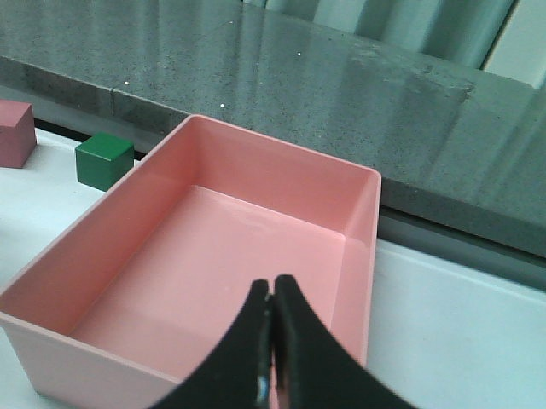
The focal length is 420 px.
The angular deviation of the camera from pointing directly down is 52°.
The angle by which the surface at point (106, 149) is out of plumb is 87°.
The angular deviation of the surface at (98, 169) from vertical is 2°.
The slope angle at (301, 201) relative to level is 89°.
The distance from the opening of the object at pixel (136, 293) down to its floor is 9.5 centimeters.
